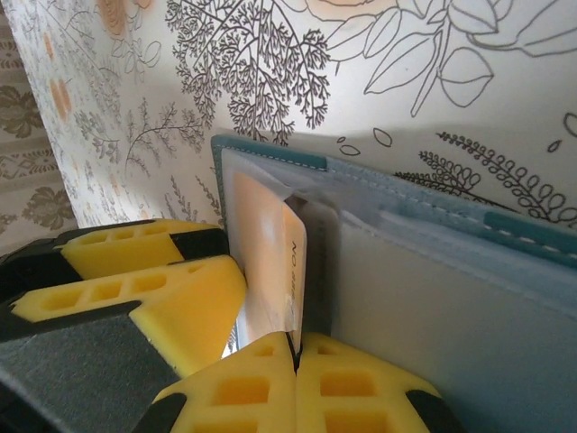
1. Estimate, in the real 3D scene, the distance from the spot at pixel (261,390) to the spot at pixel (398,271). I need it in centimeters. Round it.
Around 4 centimeters, point to point.
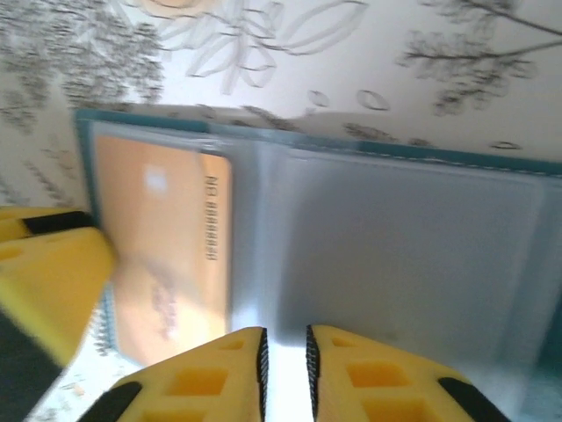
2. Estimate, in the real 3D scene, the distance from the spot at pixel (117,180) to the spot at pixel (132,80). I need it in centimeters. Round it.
Around 3 centimeters, point to point.
